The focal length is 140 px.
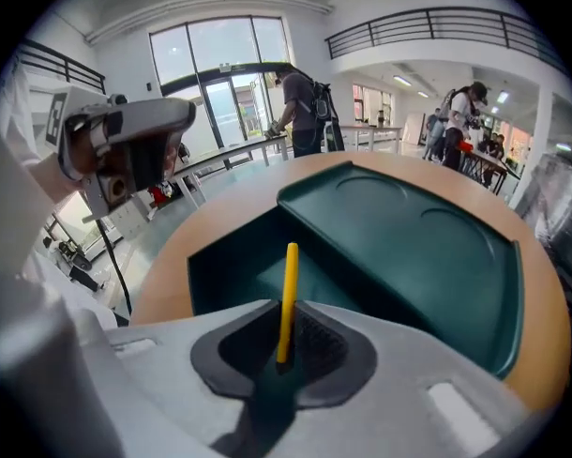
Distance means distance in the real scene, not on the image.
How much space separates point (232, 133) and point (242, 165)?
89.6 cm

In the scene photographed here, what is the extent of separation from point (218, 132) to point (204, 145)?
49.8 cm

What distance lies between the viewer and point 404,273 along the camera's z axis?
81 mm

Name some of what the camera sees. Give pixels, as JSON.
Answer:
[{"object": "utility knife", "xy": [288, 292]}]

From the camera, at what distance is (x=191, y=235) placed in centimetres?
26.9

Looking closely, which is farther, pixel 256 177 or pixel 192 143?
pixel 192 143

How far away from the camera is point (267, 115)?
3267 millimetres

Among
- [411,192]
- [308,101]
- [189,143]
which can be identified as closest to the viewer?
[411,192]

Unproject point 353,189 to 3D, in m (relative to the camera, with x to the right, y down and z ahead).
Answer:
(0.082, -0.048, 0.159)

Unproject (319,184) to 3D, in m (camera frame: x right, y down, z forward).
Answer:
(0.044, -0.059, 0.179)

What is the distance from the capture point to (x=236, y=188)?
41.0 cm

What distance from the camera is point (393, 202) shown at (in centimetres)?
13.1

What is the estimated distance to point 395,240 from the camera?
0.329 feet

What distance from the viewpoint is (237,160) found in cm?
357.1

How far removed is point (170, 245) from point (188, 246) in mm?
59

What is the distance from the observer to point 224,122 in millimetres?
2910

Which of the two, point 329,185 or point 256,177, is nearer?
point 329,185

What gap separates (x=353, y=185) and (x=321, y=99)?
144.4 centimetres
